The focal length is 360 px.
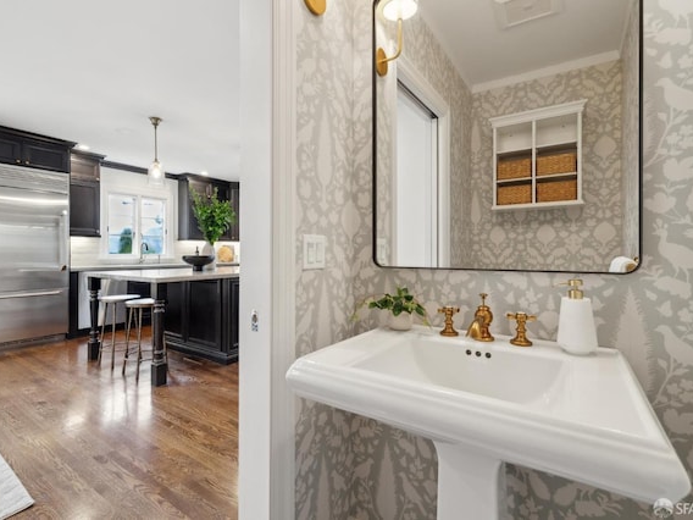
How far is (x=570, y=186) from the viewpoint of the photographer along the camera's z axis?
106 centimetres

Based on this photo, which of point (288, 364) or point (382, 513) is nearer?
point (288, 364)

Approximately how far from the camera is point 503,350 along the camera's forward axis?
1007 mm

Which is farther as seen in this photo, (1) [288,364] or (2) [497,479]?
(1) [288,364]

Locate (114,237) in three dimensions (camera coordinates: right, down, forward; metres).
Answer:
(-3.47, -0.34, 5.41)

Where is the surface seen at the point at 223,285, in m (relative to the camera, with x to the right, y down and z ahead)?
(-1.20, 0.24, 3.53)

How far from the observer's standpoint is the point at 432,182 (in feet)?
4.30

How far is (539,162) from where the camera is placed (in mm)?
1105

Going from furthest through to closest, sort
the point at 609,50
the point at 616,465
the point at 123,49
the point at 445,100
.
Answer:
the point at 123,49 → the point at 445,100 → the point at 609,50 → the point at 616,465

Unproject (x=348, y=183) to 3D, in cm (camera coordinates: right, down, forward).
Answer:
(1, -28, 134)

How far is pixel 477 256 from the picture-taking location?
1188 millimetres

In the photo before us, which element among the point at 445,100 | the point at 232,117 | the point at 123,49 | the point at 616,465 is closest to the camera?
the point at 616,465

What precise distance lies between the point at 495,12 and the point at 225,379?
3126 mm

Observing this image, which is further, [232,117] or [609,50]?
[232,117]

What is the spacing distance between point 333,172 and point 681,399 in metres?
1.15

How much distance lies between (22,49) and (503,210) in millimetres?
3213

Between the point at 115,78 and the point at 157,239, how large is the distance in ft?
11.6

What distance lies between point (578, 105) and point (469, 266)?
1.84 feet

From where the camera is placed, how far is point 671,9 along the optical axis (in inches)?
36.1

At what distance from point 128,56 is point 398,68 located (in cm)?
220

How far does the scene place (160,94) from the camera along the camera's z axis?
3.15 m

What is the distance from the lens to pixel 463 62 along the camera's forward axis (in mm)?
1233

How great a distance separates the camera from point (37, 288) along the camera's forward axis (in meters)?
4.08
